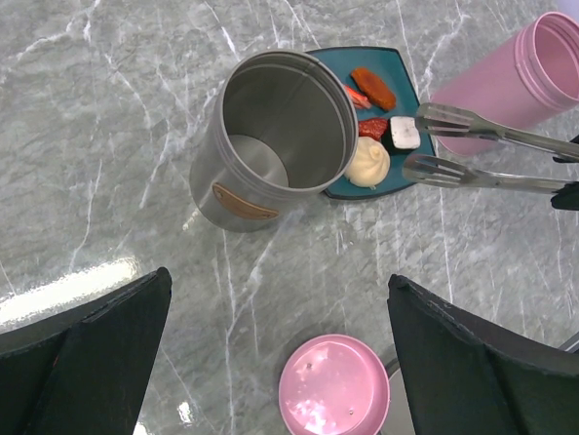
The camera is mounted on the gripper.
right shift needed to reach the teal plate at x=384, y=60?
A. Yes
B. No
A.
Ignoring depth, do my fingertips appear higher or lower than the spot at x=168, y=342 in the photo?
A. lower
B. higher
B.
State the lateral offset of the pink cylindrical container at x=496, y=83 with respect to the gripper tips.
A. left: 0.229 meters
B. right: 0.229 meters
B.
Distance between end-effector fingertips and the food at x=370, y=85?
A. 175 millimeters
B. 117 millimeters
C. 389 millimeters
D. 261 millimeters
C.
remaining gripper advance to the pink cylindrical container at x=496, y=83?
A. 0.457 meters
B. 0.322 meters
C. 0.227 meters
B.
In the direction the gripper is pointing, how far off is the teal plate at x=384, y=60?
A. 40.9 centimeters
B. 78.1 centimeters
A.
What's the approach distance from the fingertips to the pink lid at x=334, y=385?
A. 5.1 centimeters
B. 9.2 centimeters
A.
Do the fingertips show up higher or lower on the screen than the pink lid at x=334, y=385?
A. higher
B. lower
A.
